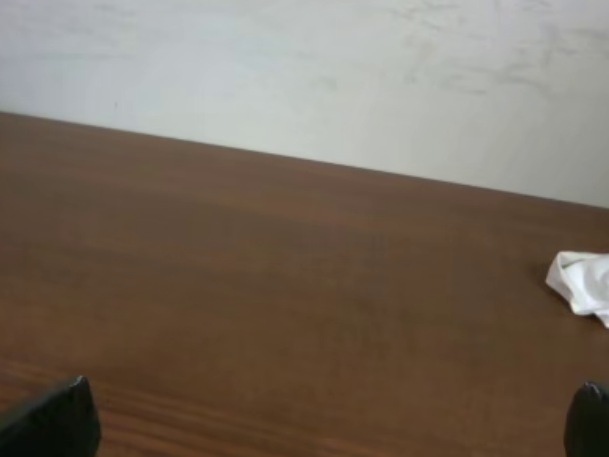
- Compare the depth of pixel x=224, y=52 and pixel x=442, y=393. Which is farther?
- Pixel x=224, y=52.
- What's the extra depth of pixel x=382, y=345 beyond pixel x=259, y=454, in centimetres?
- About 8.1 cm.
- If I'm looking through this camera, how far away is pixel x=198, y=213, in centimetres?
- About 49.6 cm.
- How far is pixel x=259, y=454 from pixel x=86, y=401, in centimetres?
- About 20.7 cm.
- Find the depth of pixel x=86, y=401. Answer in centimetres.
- About 9.5 cm.
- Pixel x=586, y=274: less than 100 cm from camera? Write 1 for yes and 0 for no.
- 1
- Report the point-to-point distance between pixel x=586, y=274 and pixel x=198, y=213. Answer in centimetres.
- About 35.4 cm.
